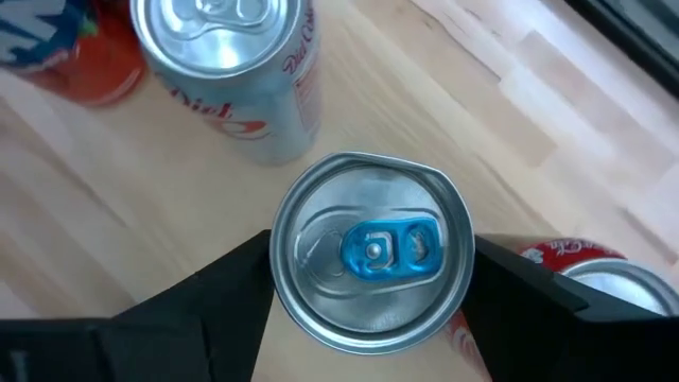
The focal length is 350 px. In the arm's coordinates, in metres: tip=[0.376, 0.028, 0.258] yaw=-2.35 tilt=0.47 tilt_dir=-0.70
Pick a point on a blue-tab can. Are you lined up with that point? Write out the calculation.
Blue-tab can: at (370, 249)
Going straight down, the gripper lands at: (373, 248)
Offset right in the picture ≈ -0.001 m
Offset up in the picture ≈ 0.001 m
Picture right, in the arm's axes = (cos(yaw), sin(yaw)) = (cos(-2.35), sin(-2.35)) = (-0.703, -0.711)
Picture up, in the arm's axes = (-sin(yaw), cos(yaw)) = (0.711, -0.703)
Move = offset right · picture right + offset up · picture up = -0.001 · (-0.703, -0.711) + 0.001 · (0.711, -0.703) = (0.001, 0.000) m
Goal = tip + move = (0.376, 0.028) + (0.001, 0.000) = (0.377, 0.028) m
Length of the move = √(0.001² + 0.000²) = 0.001 m
Lined up (within 0.02 m)? 0.001 < 0.02, so yes
